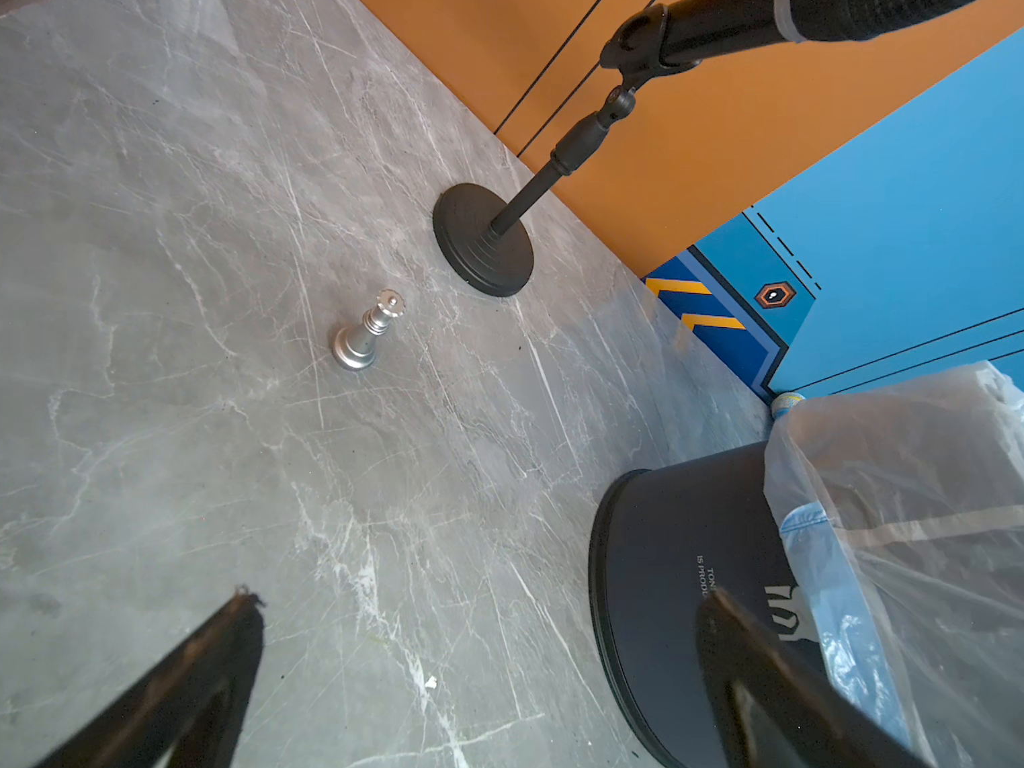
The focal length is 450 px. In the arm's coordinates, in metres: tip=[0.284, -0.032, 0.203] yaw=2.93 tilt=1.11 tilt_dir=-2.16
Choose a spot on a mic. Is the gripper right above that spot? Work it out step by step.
Mic: pixel (781, 3)
Where the gripper would land: (248, 634)
Error right in the picture: about 0.114 m
Error up in the picture: about 0.236 m
Picture right, in the arm's axes = (cos(yaw), sin(yaw)) = (cos(2.93), sin(2.93)) = (-0.978, 0.210)
Picture up, in the arm's axes = (-sin(yaw), cos(yaw)) = (-0.210, -0.978)
Move = error right * picture right + error up * picture up = 0.114 * (-0.978, 0.210) + 0.236 * (-0.210, -0.978) = (-0.161, -0.207) m
Target = tip + move = (0.284, -0.032) + (-0.161, -0.207) = (0.123, -0.239) m
Distance to move = sqrt((-0.161)^2 + (-0.207)^2) = 0.262 m
Lined up (within 0.02 m)? 0.262 >= 0.02, so no
